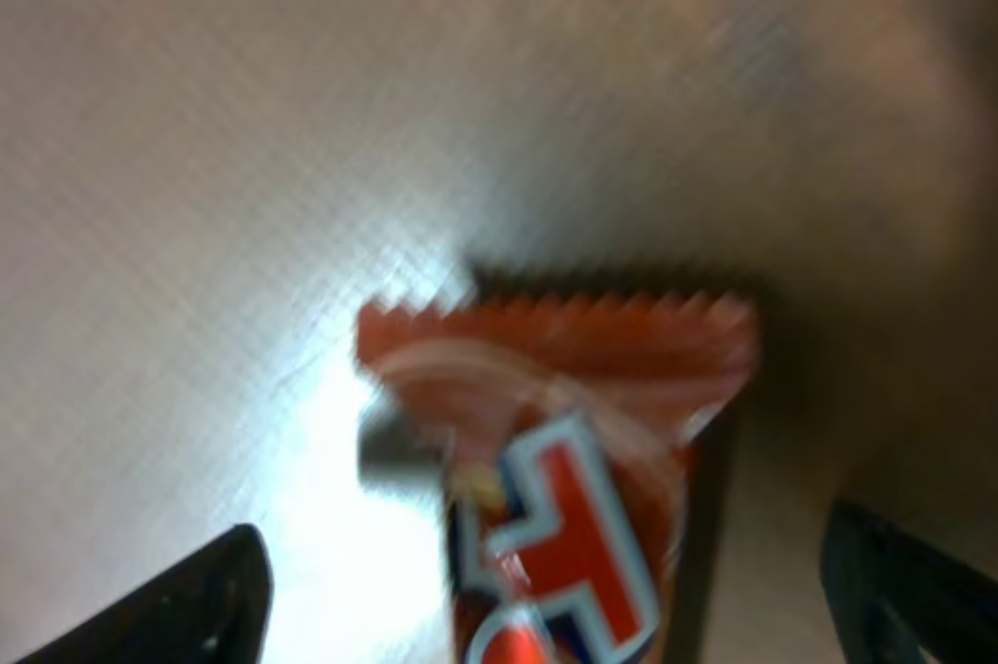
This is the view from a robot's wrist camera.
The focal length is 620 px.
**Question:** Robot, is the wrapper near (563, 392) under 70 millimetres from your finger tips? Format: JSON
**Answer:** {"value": true}

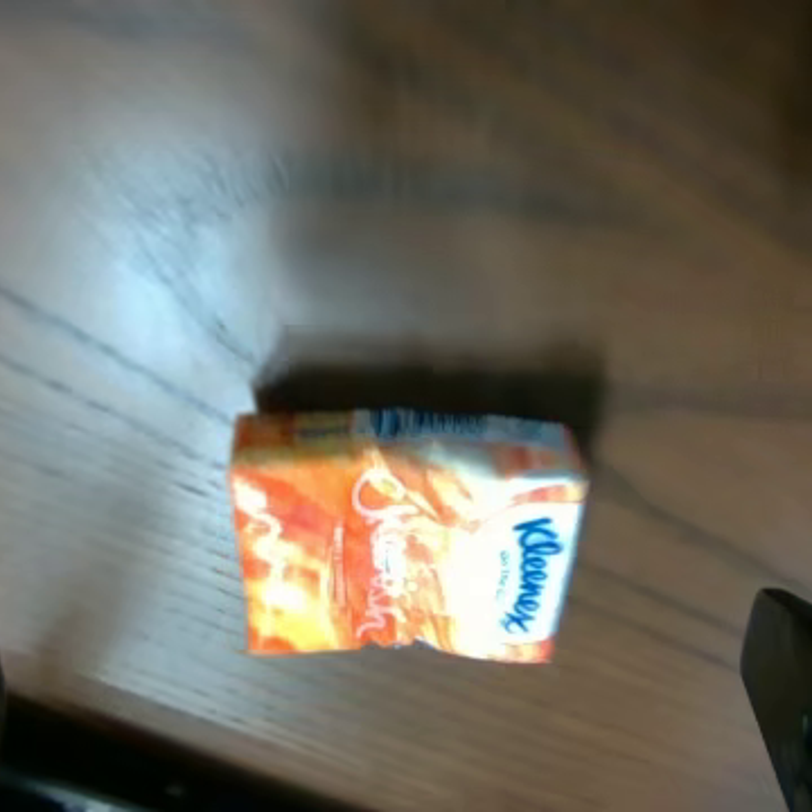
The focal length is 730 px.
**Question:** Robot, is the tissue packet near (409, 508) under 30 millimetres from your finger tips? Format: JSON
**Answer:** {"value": false}

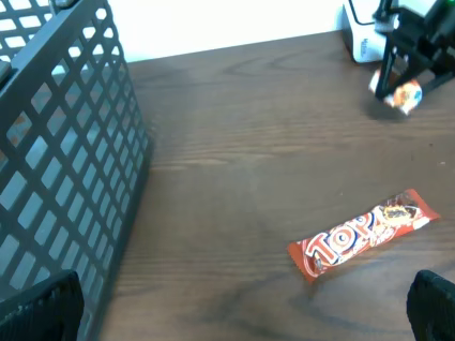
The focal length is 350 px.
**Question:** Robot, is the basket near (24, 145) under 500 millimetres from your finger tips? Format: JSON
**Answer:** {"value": true}

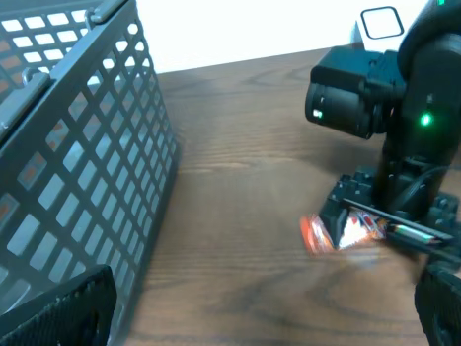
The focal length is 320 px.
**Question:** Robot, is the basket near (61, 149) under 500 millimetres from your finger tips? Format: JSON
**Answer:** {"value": true}

